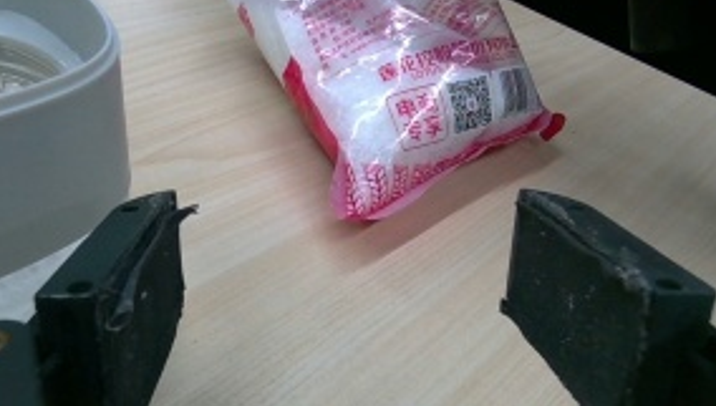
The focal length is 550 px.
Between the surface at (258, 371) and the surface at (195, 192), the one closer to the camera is the surface at (258, 371).
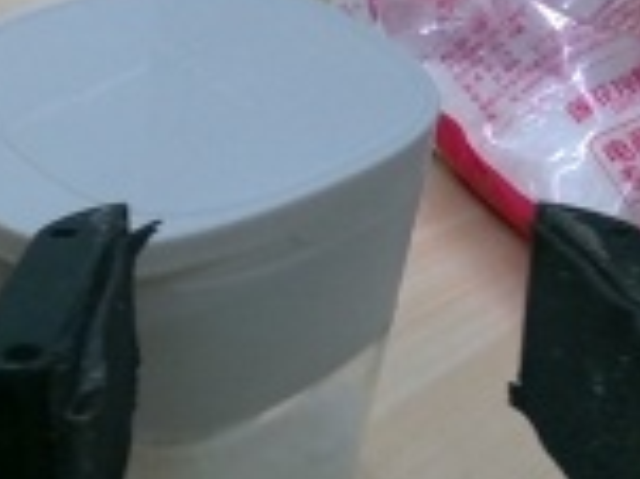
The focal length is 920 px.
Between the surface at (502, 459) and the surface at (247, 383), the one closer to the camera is the surface at (247, 383).
